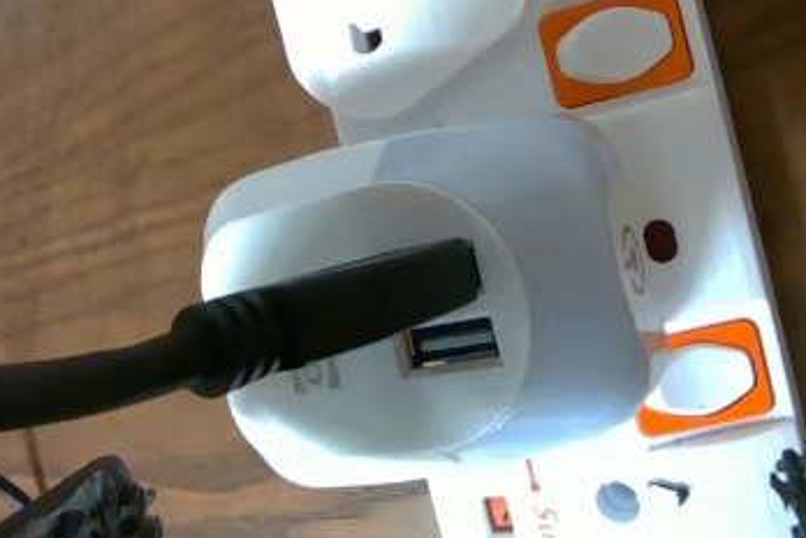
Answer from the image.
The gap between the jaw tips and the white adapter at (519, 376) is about 19 millimeters.
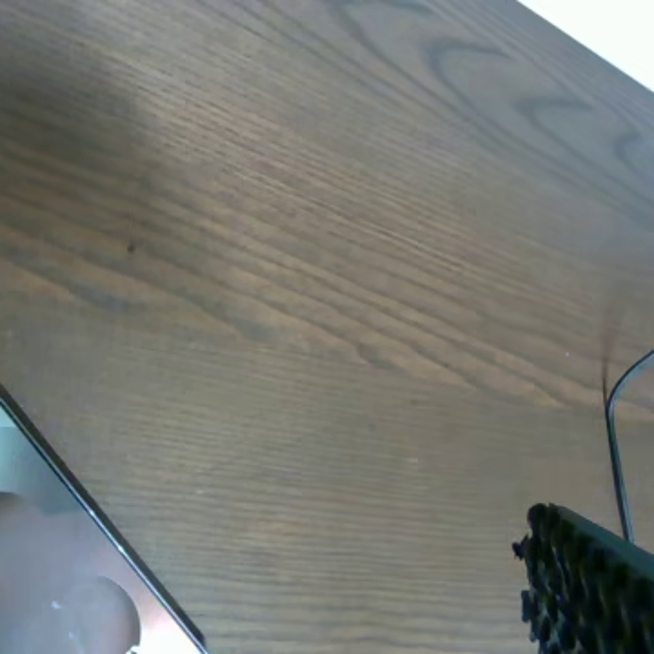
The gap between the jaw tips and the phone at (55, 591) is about 191 millimeters.
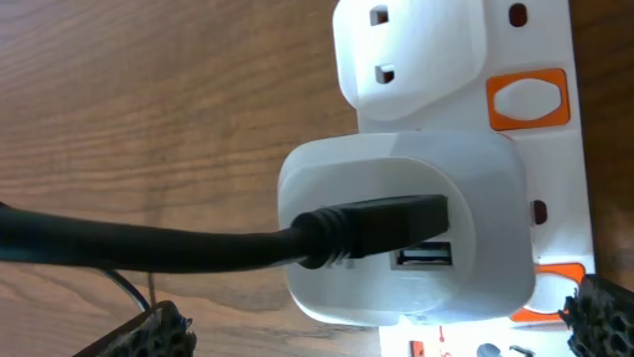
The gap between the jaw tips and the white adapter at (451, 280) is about 24 millimeters.
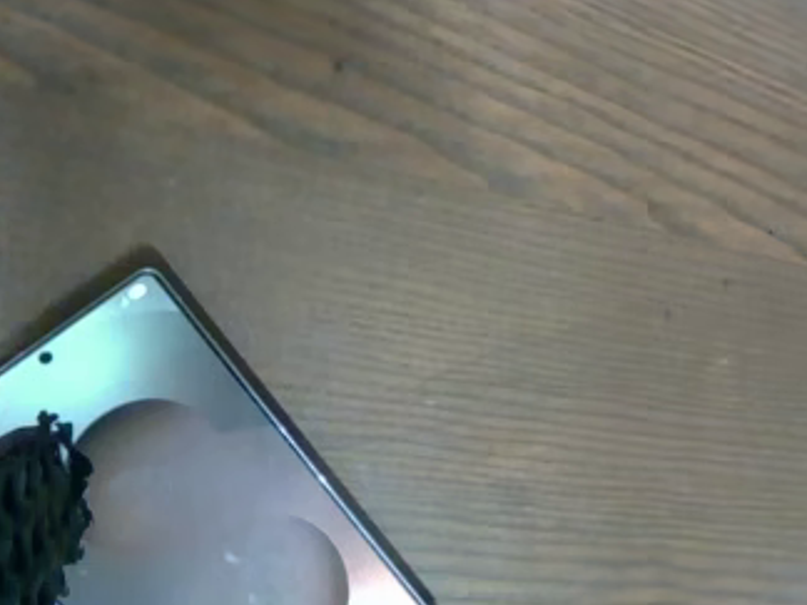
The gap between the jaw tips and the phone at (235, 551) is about 189 millimeters.
